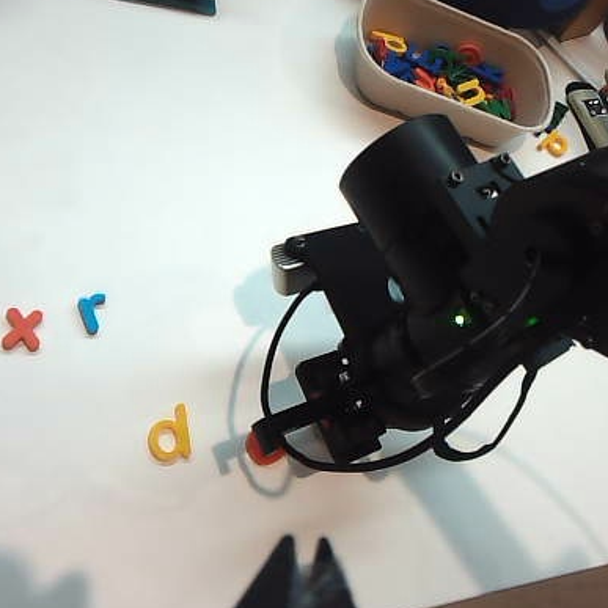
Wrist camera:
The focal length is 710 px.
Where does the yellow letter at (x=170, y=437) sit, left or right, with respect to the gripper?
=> Left
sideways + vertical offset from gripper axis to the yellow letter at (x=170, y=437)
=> Left by 114 mm and down by 209 mm
